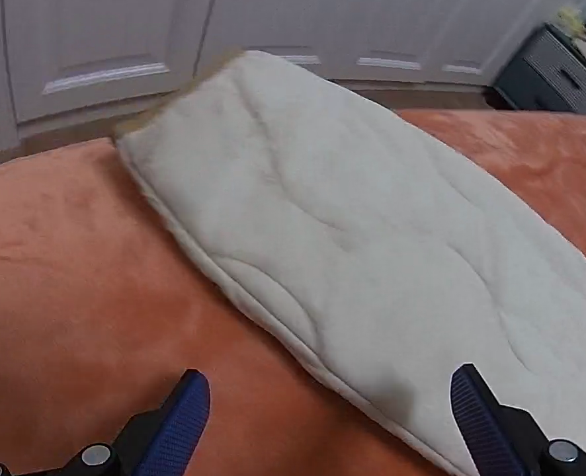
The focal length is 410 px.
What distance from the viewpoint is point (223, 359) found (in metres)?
0.138

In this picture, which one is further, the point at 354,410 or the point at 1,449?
the point at 354,410

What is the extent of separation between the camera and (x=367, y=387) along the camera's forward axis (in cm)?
13.6

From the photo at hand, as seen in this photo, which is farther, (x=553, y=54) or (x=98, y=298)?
(x=553, y=54)

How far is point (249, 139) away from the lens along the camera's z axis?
173mm

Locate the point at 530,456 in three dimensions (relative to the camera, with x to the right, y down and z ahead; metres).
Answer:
(0.049, 0.046, 0.066)

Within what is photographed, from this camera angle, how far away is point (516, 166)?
0.955 ft

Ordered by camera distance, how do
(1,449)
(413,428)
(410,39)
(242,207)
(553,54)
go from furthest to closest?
(553,54)
(410,39)
(242,207)
(413,428)
(1,449)

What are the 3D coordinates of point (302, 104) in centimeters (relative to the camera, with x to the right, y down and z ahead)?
(0.4, -6.7, 19.7)

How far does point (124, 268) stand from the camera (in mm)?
144

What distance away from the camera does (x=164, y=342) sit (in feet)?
0.438

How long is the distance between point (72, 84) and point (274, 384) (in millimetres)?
756

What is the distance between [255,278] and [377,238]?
0.183ft

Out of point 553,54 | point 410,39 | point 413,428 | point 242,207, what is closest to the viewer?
point 413,428

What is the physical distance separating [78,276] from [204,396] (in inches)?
2.65

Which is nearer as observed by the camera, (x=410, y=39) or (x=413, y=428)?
(x=413, y=428)

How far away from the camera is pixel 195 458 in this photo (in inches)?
4.53

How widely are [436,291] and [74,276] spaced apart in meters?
0.146

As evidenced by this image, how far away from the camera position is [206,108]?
17.5 cm

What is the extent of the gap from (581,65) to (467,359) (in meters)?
1.525

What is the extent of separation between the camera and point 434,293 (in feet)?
0.537

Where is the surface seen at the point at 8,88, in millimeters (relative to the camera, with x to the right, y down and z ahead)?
(-515, -273, 565)

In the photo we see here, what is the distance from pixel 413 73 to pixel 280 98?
1.165m
